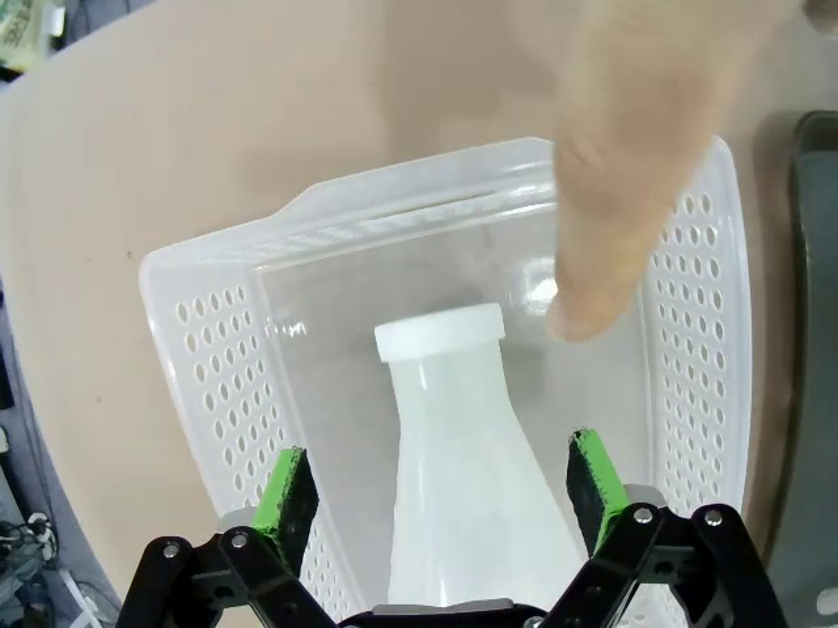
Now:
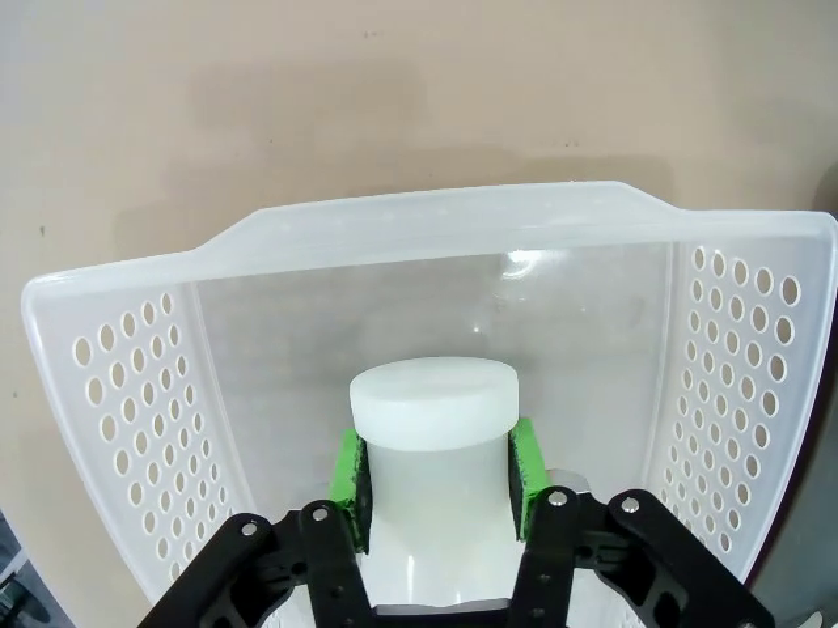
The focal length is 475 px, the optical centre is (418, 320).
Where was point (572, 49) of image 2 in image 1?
[523, 71]
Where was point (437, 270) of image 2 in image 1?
[445, 249]
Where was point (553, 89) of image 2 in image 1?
[512, 104]
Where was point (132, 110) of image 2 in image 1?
[203, 155]
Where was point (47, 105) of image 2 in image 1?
[129, 156]
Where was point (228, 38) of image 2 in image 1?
[271, 97]
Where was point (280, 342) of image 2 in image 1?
[331, 320]
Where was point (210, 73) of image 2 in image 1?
[261, 123]
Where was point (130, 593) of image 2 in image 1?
hidden
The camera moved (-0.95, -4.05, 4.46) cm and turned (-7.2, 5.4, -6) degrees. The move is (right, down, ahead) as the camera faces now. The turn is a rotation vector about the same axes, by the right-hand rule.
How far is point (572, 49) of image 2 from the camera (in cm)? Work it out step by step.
Match in image 1: (523, 71)
Lens distortion: too large to triangulate
Depth by eye ≈ 13.7 cm
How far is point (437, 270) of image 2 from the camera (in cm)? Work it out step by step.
Match in image 1: (445, 249)
Lens distortion: small
Without the rotation = (445, 249) rotated by (7.2, -5.4, 6) degrees = (411, 188)
Parallax in y = 188 - 270 = -82 px
Pixels from centre = 188 - 320 = -132 px
Depth = (focal length * move down - pixels from centre * move ahead) / parallax = (475 * (-4.05) - (-132) * 4.46) / (-82) = (-1923.75 - (-588.72)) / (-82) = -1335.03 / (-82) = 16.3 cm
